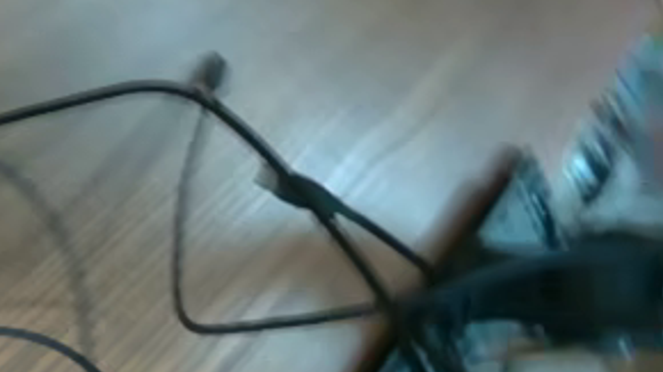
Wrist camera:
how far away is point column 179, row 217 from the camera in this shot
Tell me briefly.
441 mm or so.
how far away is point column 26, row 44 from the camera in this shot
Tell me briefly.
368 mm or so.
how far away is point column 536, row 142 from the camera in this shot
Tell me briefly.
747 mm or so.
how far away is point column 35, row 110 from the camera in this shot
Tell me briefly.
372 mm or so.
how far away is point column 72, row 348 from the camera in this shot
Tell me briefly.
387 mm or so.
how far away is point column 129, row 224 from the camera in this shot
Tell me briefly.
414 mm or so.
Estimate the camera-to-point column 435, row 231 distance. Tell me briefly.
That's 628 mm.
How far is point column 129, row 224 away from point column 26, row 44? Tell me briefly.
Estimated: 117 mm.
